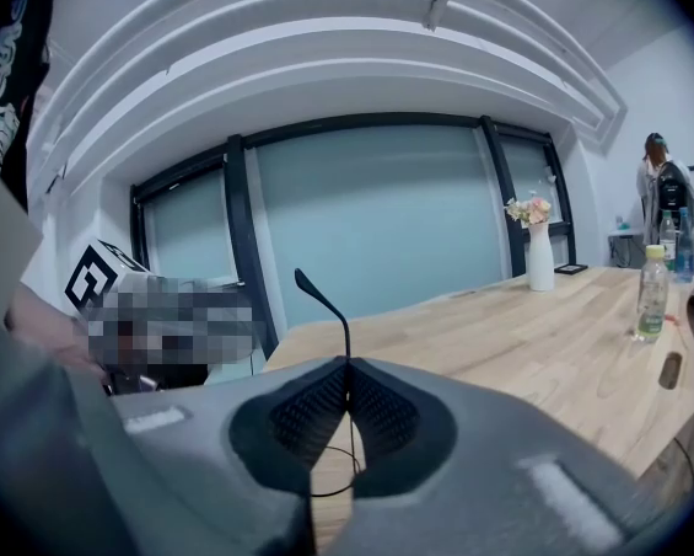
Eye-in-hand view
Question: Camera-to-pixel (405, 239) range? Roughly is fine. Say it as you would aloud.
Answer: one thousand forty-one millimetres

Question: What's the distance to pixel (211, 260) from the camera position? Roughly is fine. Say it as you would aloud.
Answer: one thousand ten millimetres

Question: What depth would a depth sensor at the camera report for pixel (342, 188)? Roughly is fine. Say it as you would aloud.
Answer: nine hundred eighty-nine millimetres

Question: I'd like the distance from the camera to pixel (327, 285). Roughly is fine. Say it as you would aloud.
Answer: one thousand fifty-three millimetres

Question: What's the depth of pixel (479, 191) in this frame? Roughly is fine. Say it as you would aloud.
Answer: one thousand twenty-six millimetres

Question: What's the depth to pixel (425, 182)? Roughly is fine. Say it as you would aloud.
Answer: one thousand five millimetres

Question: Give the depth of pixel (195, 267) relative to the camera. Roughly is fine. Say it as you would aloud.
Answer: one thousand seven millimetres

